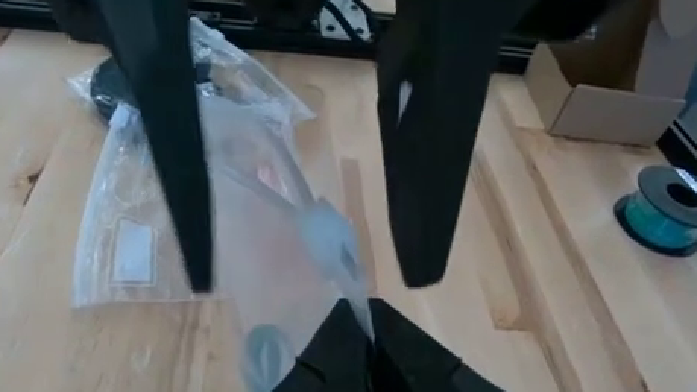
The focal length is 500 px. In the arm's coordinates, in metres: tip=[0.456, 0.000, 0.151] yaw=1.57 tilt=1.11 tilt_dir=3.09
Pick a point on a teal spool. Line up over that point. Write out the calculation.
Teal spool: at (658, 218)
Where the gripper would land: (370, 326)
Gap right in the image ≈ 0.256 m
Gap up in the image ≈ 0.203 m
Image right, in the arm's axes = (cos(yaw), sin(yaw)) = (cos(1.57), sin(1.57)) = (0.001, 1.000)
Image up, in the arm's axes = (-sin(yaw), cos(yaw)) = (-1.000, 0.001)
Move = gap right · image right + gap up · image up = 0.256 · (0.001, 1.000) + 0.203 · (-1.000, 0.001) = (-0.203, 0.256) m
Goal = tip + move = (0.456, 0.000) + (-0.203, 0.256) = (0.253, 0.256) m
Distance to move = √((-0.203)² + 0.256²) = 0.327 m
Lined up before the move (within 0.02 m)? 0.327 ≥ 0.02, so no
